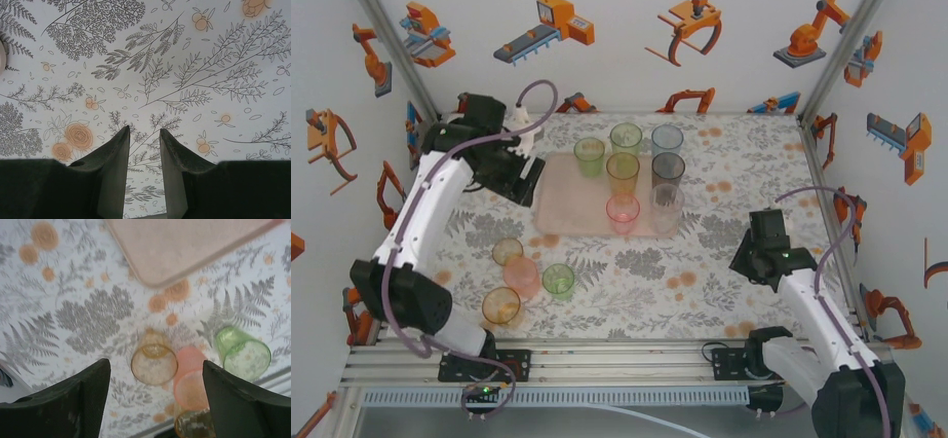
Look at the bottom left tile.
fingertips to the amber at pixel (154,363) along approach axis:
99 mm.
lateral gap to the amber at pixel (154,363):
Left by 3 mm.
